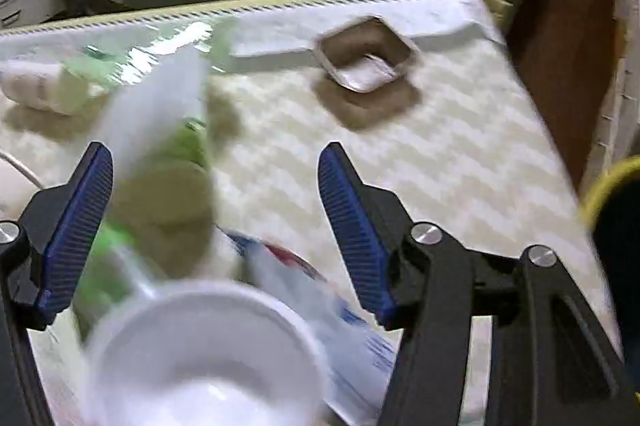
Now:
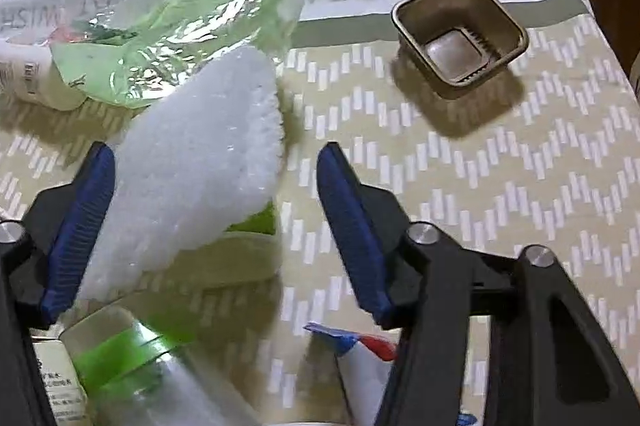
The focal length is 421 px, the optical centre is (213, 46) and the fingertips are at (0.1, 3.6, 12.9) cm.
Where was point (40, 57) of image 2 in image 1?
[53, 71]
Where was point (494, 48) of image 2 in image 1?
[395, 66]
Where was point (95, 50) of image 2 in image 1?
[97, 67]
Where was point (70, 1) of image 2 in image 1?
[73, 38]
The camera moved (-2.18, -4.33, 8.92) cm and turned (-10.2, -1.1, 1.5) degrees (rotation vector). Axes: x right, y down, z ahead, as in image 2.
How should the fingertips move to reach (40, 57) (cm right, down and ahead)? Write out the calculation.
Same point in image 1: (53, 71)
Lens distortion: small
Without the rotation = (53, 71) rotated by (10.2, 1.1, -1.5) degrees = (61, 0)
Shift in y = 0 - 57 = -57 px
Pixels from centre = 0 - 46 = -46 px
Depth = (focal length * move down - pixels from centre * move ahead) / shift = (421 * (-4.33) - (-46) * 8.92) / (-57) = (-1822.93 - (-410.32)) / (-57) = -1412.61 / (-57) = 24.8 cm
Right of the camera ~ -10.8 cm
Down from the camera ~ 0.6 cm
From the fingertips = (right, down, depth) - fingertips = (-10.8, 0.6, 24.8) - (0.1, 3.6, 12.9) = (-10.9, -3.0, 11.9) cm
Would the fingertips close on that exact spot? no
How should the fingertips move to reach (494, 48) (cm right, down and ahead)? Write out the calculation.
Same point in image 1: (395, 66)
Lens distortion: too large to triangulate
Depth by eye ~ 22.0 cm
Right of the camera ~ 17.5 cm
Down from the camera ~ 0.1 cm
From the fingertips = (right, down, depth) - fingertips = (17.5, 0.1, 22.0) - (0.1, 3.6, 12.9) = (17.4, -3.5, 9.1) cm
Would the fingertips close on that exact spot? no
